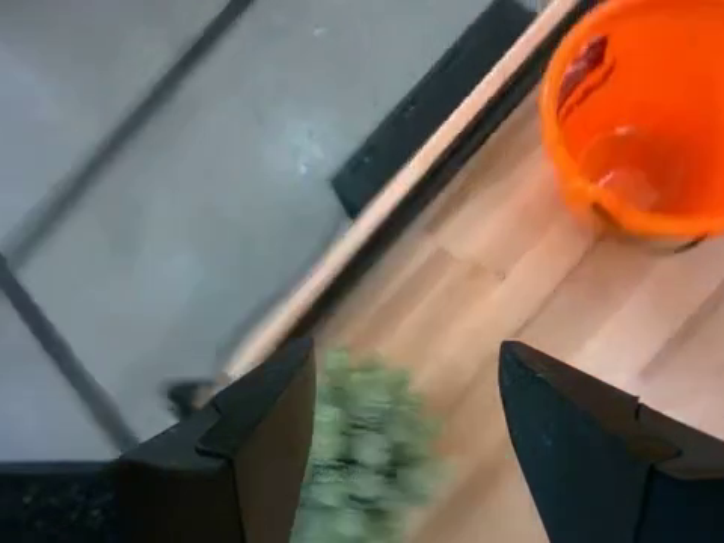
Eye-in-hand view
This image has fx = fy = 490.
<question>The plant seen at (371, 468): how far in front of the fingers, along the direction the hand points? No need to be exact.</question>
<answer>15 centimeters</answer>
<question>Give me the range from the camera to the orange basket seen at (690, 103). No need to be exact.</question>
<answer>38 centimeters</answer>
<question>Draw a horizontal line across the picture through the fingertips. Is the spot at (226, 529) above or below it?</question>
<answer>Below</answer>
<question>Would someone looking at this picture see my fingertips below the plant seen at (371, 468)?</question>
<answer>No</answer>
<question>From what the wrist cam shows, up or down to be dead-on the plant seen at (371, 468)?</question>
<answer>Down</answer>
